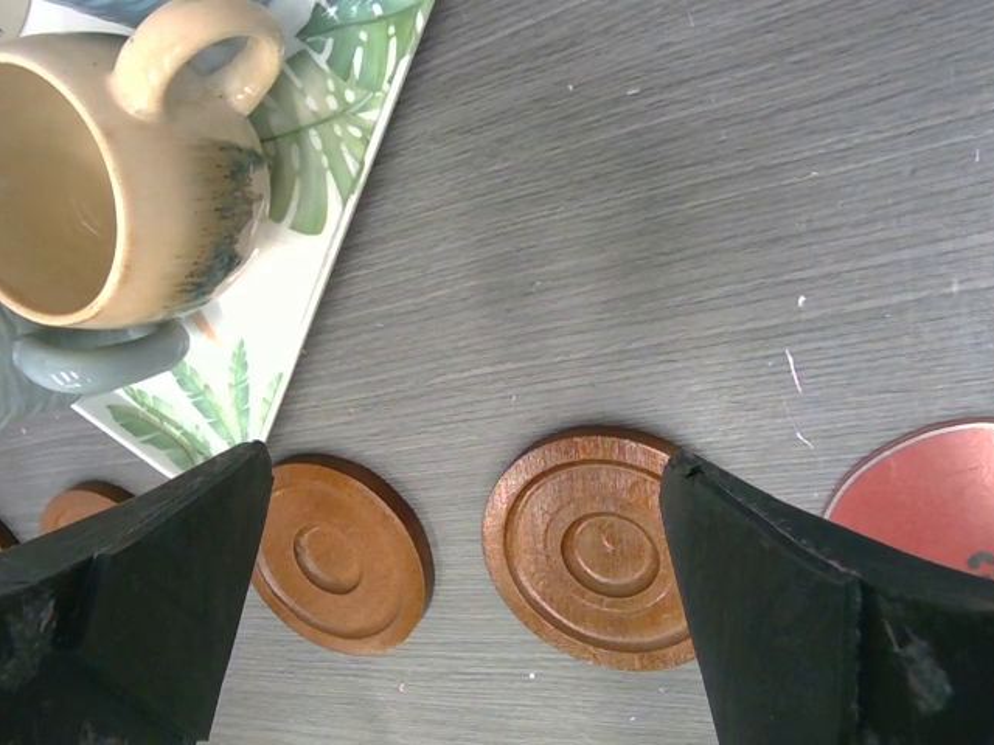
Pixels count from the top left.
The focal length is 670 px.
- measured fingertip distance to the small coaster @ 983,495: 19.2 cm.
